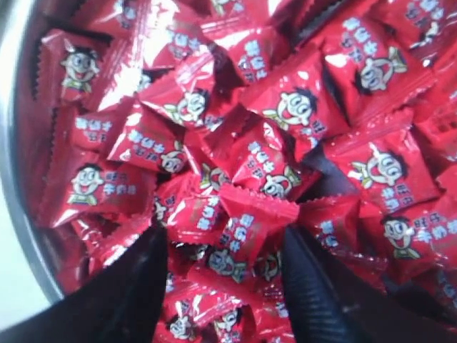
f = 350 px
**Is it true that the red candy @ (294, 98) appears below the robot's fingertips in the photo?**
No.

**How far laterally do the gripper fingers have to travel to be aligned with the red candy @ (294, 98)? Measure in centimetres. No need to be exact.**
Right by 2cm.

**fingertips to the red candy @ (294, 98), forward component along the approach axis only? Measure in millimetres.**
11mm.

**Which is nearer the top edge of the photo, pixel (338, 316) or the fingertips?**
The fingertips.

